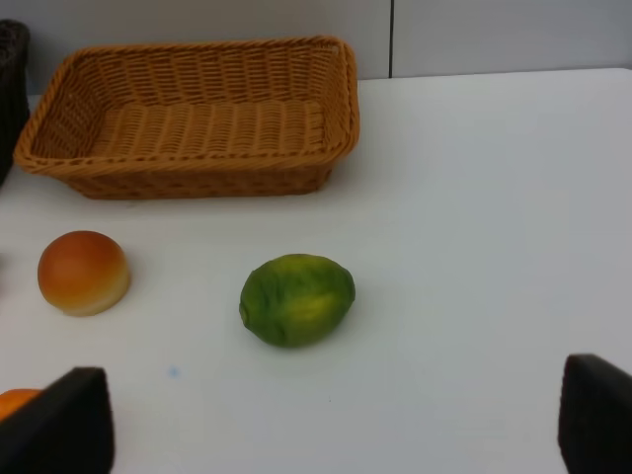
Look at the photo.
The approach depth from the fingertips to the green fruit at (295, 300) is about 25.4 centimeters.
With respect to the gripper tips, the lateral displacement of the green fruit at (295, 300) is 1.6 centimeters left.
